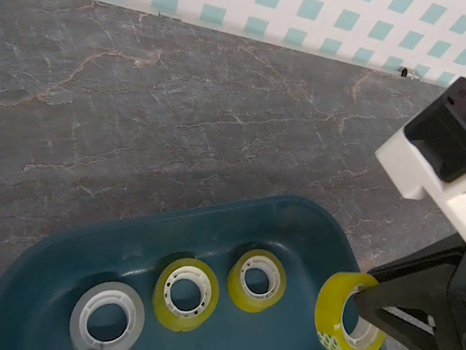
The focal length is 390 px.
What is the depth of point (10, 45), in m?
0.347
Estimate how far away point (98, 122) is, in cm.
34.9
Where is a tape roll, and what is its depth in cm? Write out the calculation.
Position in the image: (253, 301)
Endpoints: (230, 294), (283, 267)
Span in pixels = sqrt((283 - 230)^2 + (294 - 267)^2) = 59 px
True span ≈ 5.0 cm
Depth = focal length * true span / span in pixels = 390 * 5.0 / 59 = 33.1 cm
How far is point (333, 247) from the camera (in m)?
0.334
